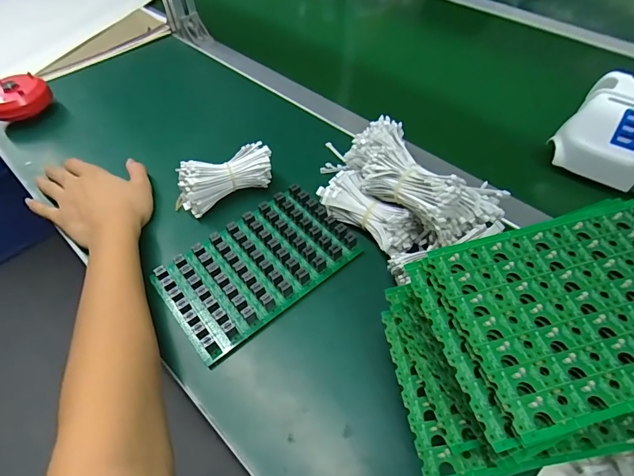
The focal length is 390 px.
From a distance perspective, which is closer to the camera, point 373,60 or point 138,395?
point 138,395

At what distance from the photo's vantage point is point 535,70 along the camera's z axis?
0.909 metres

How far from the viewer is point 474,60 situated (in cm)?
102.8

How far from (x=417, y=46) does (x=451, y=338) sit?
3.451 feet

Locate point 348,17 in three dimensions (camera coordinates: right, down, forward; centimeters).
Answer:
(8.5, -59.3, 105.3)

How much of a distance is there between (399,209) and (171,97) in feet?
1.494

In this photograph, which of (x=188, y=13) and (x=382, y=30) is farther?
(x=382, y=30)

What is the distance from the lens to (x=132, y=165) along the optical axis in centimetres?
49.4

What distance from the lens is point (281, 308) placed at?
380 mm

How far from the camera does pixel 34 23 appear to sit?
2.618 ft

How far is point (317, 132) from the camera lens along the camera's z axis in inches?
21.89

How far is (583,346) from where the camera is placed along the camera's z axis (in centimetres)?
22.5

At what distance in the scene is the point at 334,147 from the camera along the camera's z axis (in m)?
0.518

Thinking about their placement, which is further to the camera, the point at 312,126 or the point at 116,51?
the point at 116,51

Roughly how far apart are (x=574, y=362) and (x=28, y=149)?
668mm

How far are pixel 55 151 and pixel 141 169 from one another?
172 millimetres

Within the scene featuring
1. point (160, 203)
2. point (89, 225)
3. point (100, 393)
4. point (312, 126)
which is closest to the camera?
point (100, 393)

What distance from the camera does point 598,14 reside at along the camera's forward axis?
76.1 cm

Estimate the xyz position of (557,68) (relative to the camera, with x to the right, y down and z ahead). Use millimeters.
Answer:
(528, -370, 858)

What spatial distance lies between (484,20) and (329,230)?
0.837 metres

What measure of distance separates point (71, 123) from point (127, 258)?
357 mm

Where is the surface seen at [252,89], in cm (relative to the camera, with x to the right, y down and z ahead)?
(-10.4, -24.0, 63.4)

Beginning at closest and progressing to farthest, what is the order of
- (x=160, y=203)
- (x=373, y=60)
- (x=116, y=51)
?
1. (x=160, y=203)
2. (x=116, y=51)
3. (x=373, y=60)
